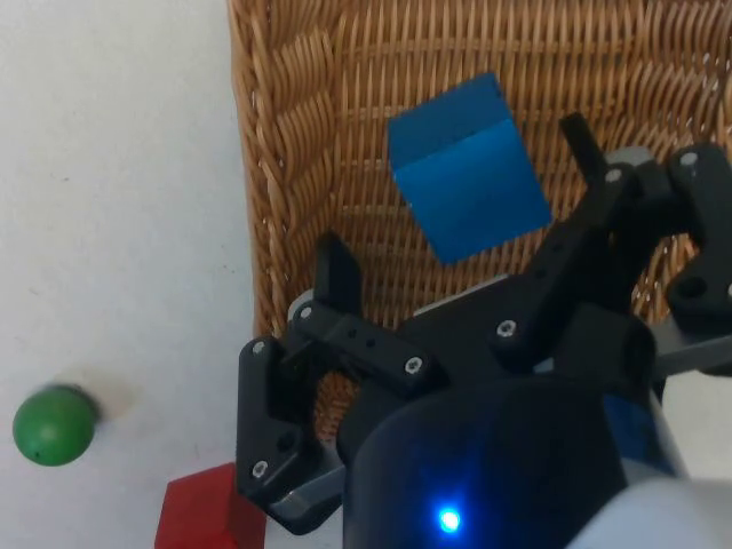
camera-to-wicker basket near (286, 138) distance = 27.0 cm
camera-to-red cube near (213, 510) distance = 42.9 cm
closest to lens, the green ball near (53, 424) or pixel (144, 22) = pixel (144, 22)
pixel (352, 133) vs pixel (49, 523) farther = pixel (49, 523)
